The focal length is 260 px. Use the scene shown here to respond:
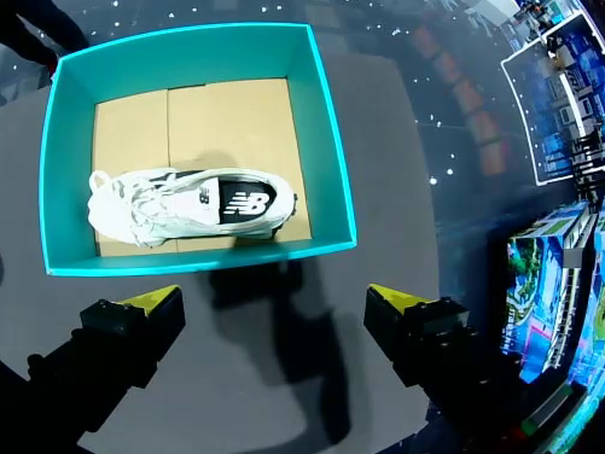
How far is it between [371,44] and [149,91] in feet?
1.677

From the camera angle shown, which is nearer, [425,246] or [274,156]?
[274,156]

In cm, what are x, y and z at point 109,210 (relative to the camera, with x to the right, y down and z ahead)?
(-25.0, -1.5, 26.5)

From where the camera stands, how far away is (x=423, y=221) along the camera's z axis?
1.587ft

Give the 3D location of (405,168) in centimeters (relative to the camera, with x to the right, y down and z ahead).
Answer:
(20.8, -11.2, 47.6)

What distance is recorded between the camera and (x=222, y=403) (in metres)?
0.364

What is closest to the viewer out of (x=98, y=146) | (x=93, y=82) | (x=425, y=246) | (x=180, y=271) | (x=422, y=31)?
(x=180, y=271)

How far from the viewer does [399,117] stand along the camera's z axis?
1.571 feet

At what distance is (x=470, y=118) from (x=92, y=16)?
1.069 m

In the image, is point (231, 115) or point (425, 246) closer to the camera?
point (231, 115)

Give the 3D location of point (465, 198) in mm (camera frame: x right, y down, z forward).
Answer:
(446, -63, 593)

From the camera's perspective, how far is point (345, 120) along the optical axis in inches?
17.38

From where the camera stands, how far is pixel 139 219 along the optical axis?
10.54 inches

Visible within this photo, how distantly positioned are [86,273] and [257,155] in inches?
11.81

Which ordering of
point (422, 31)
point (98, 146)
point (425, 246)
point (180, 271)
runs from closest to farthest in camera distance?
point (180, 271) → point (98, 146) → point (425, 246) → point (422, 31)

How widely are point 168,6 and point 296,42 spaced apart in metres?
0.347

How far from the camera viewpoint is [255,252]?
282 millimetres

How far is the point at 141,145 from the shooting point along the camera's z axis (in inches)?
13.13

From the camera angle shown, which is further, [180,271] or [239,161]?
[239,161]

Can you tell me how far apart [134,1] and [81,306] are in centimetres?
65.8

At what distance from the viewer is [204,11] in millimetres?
367

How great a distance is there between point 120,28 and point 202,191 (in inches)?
18.05

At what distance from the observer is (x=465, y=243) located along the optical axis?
1.994ft
